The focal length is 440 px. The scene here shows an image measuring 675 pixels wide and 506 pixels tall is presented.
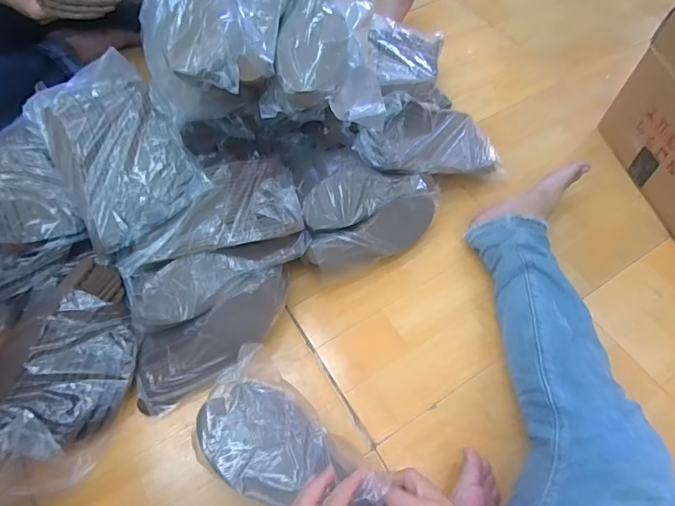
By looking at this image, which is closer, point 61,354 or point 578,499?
point 578,499

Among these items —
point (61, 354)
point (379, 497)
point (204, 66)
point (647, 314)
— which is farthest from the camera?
point (647, 314)

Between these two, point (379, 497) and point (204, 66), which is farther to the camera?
point (204, 66)

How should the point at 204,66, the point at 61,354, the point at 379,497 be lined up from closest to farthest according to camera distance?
1. the point at 379,497
2. the point at 204,66
3. the point at 61,354

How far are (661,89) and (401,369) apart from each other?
0.66m

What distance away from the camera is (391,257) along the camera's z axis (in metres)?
0.74

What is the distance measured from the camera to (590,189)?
0.82 m

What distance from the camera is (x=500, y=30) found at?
109.4 centimetres

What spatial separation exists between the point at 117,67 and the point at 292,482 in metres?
0.65

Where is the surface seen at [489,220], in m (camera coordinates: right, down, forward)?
(0.255, -0.054, 0.744)

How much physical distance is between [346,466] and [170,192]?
0.41m

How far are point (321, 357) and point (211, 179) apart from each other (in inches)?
11.96

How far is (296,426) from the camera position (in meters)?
0.50

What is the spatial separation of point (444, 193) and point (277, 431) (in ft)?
1.71

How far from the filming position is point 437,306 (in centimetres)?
70.9

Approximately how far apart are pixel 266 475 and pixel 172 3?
1.781 ft

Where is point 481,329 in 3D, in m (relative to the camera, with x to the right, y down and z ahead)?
(0.224, 0.119, 0.689)

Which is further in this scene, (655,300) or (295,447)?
(655,300)

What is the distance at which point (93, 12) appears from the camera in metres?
0.73

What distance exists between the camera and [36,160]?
0.65 metres

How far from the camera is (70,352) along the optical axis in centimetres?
59.6

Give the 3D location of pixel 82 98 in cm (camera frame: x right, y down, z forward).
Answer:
(-35.8, -21.7, 62.2)

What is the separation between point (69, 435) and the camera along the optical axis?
22.43 inches
